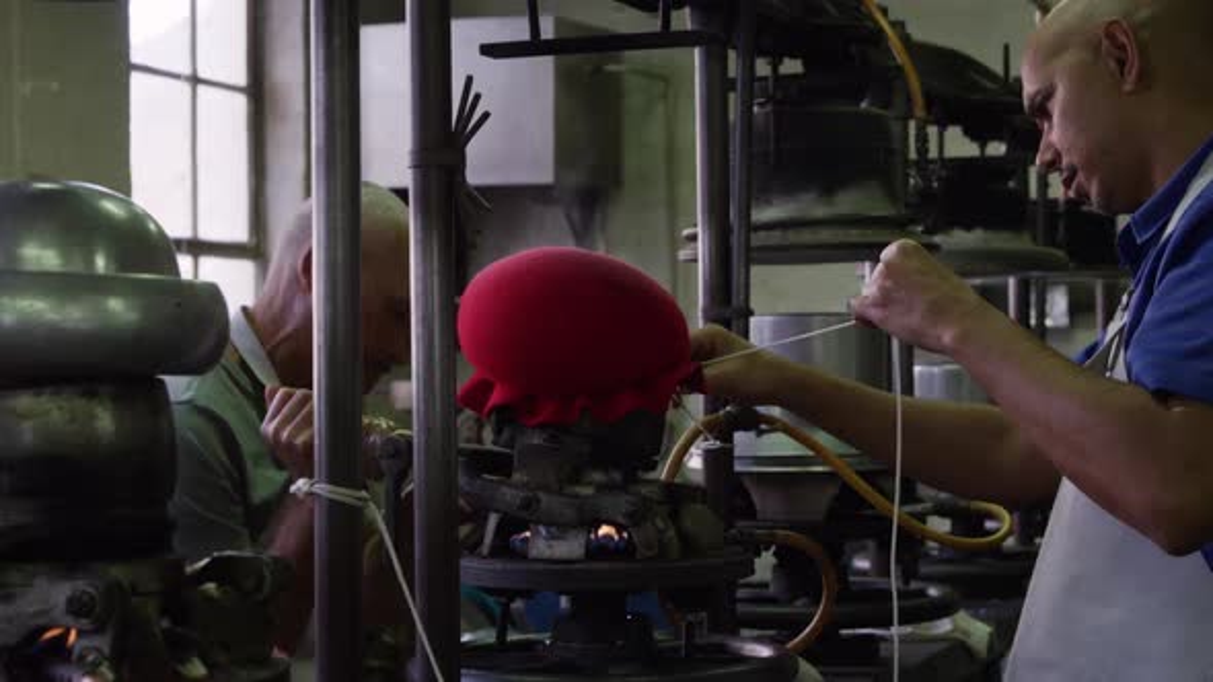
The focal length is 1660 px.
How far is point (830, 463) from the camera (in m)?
1.711
